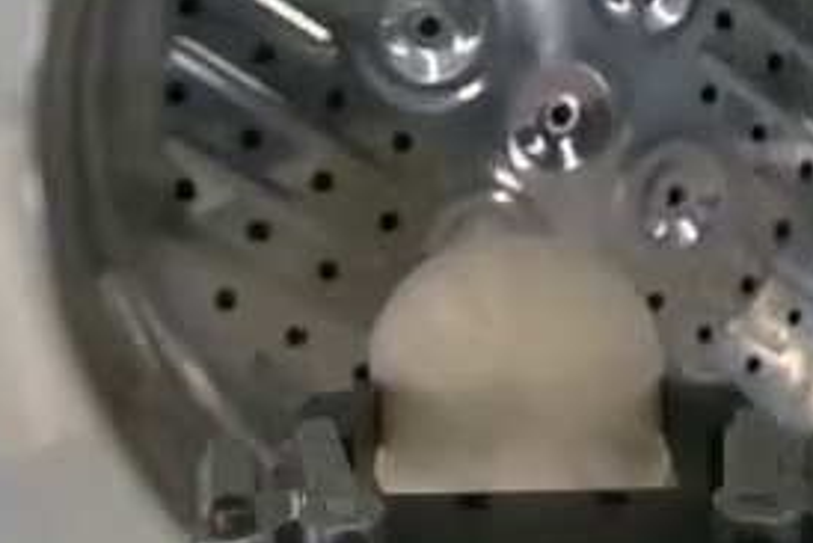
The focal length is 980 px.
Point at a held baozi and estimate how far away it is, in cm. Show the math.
Position in the image: (508, 360)
Endpoints: (372, 357), (663, 357)
Span in pixels = 663 - 372 = 291 px
True span ≈ 7.1 cm
Depth = focal length * true span / span in pixels = 980 * 7.1 / 291 = 23.9 cm
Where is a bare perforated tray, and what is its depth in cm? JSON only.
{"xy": [583, 48], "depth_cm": 31.5}
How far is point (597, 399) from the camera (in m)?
0.23
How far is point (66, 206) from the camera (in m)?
0.23
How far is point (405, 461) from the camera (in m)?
0.24
